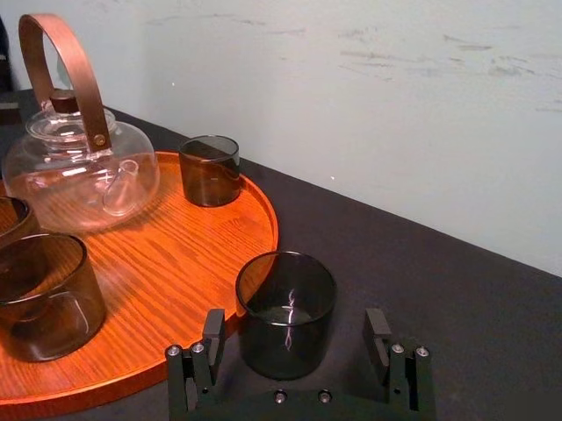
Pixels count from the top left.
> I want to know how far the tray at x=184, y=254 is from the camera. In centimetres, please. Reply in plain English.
Approximately 31.7 centimeters.
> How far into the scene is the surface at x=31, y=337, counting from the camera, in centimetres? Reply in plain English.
I'd say 21.1 centimeters.
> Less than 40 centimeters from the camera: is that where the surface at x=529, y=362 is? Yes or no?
yes
